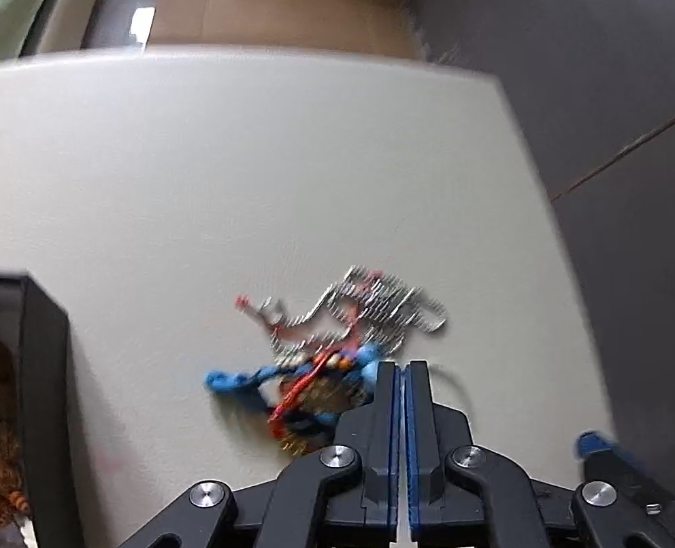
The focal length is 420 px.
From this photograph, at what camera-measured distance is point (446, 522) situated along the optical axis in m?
0.063

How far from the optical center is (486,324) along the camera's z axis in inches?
9.27

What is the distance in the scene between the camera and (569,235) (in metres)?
0.625

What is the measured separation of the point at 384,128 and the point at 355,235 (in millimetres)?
81

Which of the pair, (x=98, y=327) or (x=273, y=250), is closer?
(x=98, y=327)

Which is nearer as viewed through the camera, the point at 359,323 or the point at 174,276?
the point at 174,276

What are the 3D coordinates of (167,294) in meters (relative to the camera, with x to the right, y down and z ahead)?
(-0.081, 0.010, 0.187)

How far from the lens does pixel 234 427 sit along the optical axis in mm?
179

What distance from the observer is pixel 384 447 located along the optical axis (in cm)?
8.2

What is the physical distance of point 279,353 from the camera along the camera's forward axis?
0.644 feet

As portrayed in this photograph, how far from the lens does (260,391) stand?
0.186 metres

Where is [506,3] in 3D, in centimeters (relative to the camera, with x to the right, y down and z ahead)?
(32.2, -55.0, 66.6)

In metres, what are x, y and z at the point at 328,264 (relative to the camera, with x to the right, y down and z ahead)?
(-0.004, -0.005, 0.218)

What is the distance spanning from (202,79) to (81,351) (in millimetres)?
168

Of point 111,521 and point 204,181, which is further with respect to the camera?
point 204,181

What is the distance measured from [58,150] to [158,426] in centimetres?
15.3

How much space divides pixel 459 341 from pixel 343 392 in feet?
0.261

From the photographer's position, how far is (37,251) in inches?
6.67

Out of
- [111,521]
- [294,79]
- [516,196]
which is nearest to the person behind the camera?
[111,521]

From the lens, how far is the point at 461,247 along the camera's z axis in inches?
9.74

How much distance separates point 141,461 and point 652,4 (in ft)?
2.495

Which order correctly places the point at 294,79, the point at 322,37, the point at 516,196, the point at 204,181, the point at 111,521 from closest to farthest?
the point at 111,521 → the point at 204,181 → the point at 294,79 → the point at 516,196 → the point at 322,37

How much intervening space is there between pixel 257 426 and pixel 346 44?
923 mm
